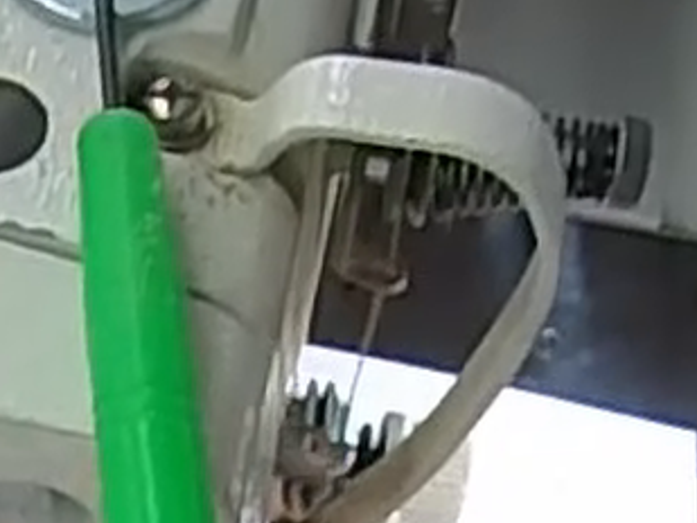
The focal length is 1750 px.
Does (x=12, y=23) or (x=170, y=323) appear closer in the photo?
(x=170, y=323)

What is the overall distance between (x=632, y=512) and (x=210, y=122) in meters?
0.298

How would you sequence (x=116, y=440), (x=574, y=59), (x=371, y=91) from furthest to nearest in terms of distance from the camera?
(x=574, y=59)
(x=371, y=91)
(x=116, y=440)

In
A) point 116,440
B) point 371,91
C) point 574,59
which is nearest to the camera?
point 116,440

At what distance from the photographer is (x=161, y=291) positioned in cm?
16.0

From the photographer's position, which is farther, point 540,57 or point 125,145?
point 540,57

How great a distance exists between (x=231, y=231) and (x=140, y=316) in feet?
0.080

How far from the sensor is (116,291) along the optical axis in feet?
0.522

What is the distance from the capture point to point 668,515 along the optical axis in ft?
1.510

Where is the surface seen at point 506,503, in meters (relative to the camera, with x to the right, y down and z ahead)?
(0.041, 0.063, 0.457)

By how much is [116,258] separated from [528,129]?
0.048 meters

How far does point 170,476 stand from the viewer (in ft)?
0.494

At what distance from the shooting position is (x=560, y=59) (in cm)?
55.8

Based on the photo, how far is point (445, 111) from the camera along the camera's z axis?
0.181 metres

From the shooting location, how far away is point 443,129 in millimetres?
179

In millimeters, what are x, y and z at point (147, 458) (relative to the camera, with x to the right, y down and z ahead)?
(-17, 17, 151)

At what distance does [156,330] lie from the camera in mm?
158

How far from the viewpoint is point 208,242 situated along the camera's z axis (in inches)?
6.97

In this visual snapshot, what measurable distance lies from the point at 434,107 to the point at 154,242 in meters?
0.035

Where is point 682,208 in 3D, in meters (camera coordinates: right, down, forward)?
(0.099, -0.016, 0.536)

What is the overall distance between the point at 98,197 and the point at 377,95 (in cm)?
3.2

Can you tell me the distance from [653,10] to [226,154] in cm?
40.1
